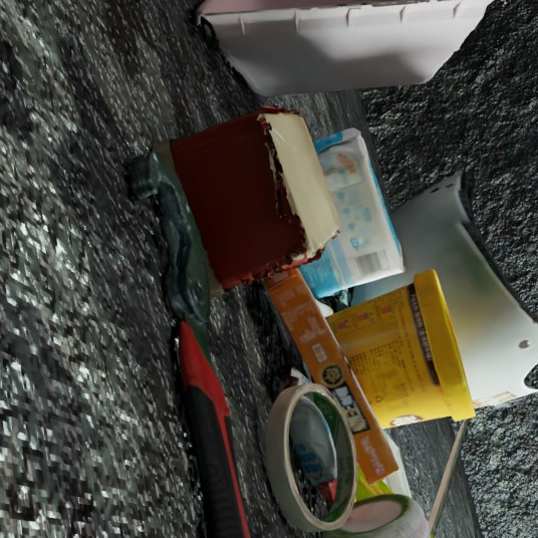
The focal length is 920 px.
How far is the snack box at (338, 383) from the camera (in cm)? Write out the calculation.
Edge pixels: (281, 272), (385, 478)
Real span: about 15.7 cm
Span in the image = sqrt((385 - 281)^2 + (478 - 272)^2) = 231 px
Distance from the camera = focal length * real span / span in the image = 920 * 15.7 / 231 = 62.5 cm
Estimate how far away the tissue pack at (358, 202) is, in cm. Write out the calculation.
Edge pixels: (315, 141), (363, 284)
Real span: about 12.6 cm
Span in the image = sqrt((363 - 315)^2 + (284 - 141)^2) = 151 px
Distance from the camera = focal length * real span / span in the image = 920 * 12.6 / 151 = 76.8 cm
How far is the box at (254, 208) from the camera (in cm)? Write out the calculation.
Edge pixels: (231, 119), (286, 270)
Real span: about 9.4 cm
Span in the image = sqrt((286 - 231)^2 + (270 - 119)^2) = 161 px
Distance from the camera = focal length * real span / span in the image = 920 * 9.4 / 161 = 53.7 cm
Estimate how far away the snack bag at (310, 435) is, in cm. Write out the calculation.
Edge pixels: (307, 376), (309, 509)
Real span: about 8.4 cm
Span in the image = sqrt((309 - 307)^2 + (509 - 376)^2) = 133 px
Distance from the camera = focal length * real span / span in the image = 920 * 8.4 / 133 = 58.1 cm
